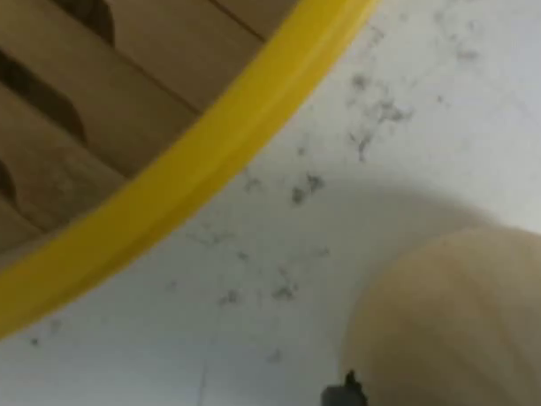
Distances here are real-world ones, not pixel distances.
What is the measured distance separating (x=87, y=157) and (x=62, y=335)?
0.046 meters

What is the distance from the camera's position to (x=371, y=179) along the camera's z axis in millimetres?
149

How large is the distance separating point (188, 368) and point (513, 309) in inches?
2.49

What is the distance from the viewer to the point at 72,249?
10.4cm

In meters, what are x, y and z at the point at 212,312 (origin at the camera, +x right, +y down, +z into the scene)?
(-0.011, 0.021, 0.152)

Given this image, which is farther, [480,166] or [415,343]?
[480,166]

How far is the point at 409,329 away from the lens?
12.6 centimetres

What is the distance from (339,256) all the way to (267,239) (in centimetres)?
1.4

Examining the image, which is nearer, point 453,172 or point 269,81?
point 269,81

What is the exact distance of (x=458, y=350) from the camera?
0.120m

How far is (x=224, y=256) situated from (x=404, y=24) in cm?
5.3

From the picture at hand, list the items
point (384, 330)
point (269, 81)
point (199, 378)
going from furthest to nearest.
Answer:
point (199, 378)
point (384, 330)
point (269, 81)

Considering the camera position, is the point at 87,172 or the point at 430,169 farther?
the point at 430,169

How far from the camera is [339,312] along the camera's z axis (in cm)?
15.2

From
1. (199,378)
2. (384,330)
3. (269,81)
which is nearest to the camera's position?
(269,81)

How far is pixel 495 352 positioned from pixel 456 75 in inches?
2.09

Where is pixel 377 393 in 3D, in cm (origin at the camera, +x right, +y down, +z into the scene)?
(1.7, 3.0, 12.5)

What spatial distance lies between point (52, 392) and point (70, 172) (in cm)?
5.4

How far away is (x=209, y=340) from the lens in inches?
6.01

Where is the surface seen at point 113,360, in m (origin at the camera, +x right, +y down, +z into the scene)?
(-0.030, 0.031, 0.153)

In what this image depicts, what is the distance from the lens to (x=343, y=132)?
148 mm

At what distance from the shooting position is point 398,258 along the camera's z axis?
5.88 inches

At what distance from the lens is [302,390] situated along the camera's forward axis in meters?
0.154
